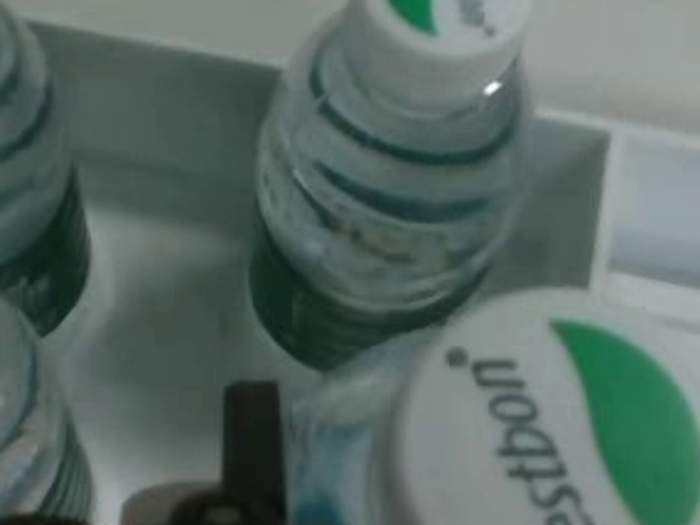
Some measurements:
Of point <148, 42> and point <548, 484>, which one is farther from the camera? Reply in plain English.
It would be point <148, 42>.
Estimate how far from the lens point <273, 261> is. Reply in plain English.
Point <273, 261> sits about 351 mm away.
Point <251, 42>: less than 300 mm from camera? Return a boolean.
false
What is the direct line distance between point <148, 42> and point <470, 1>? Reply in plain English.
They're about 137 mm apart.
